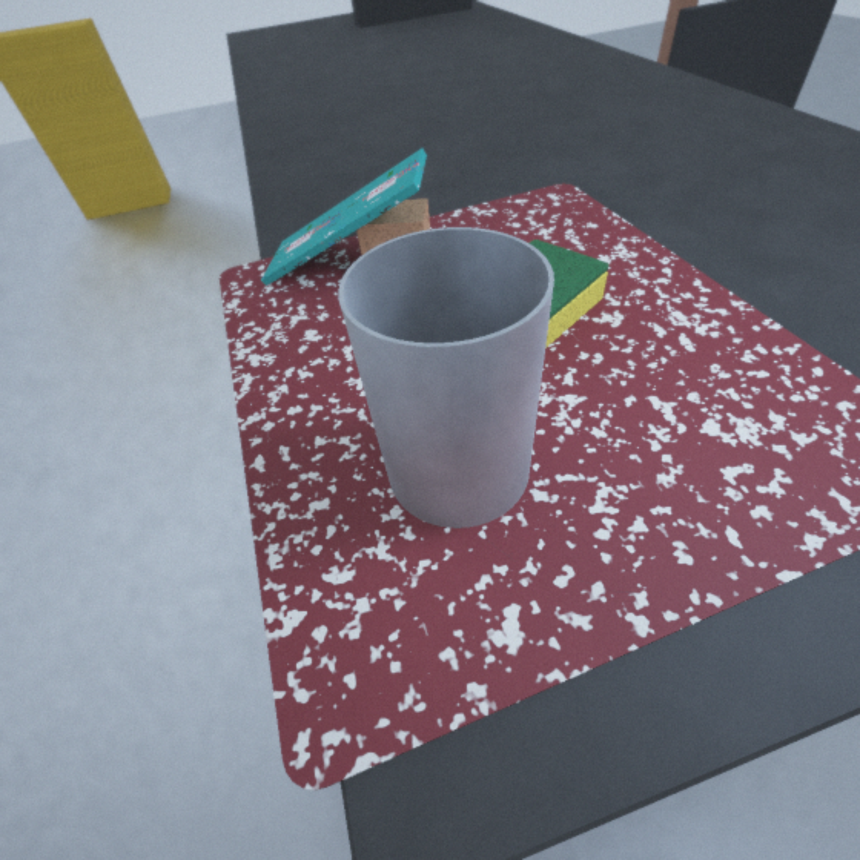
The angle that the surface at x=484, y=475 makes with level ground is 89 degrees.
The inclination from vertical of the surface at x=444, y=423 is 1 degree.
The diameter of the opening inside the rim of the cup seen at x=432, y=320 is 8.5 cm.
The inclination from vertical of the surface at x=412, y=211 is 90 degrees.
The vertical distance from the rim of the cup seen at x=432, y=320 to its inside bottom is 12.7 cm.
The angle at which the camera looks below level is 48 degrees.
